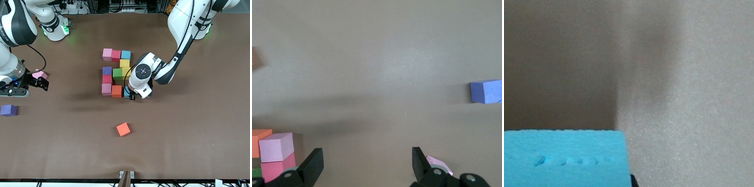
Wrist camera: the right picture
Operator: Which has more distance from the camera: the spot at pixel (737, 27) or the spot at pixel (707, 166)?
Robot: The spot at pixel (707, 166)
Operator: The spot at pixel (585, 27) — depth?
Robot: Approximately 0.169 m
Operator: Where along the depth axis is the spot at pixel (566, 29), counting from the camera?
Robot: Approximately 0.169 m
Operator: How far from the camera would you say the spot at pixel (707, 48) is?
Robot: Approximately 0.176 m
